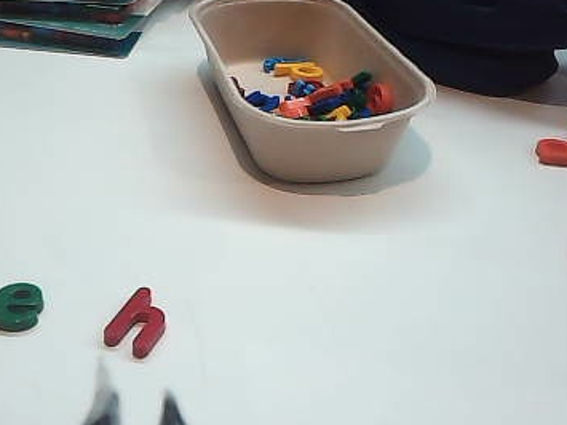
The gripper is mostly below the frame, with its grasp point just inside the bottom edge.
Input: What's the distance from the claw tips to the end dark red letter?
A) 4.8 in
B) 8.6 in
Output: B) 8.6 in
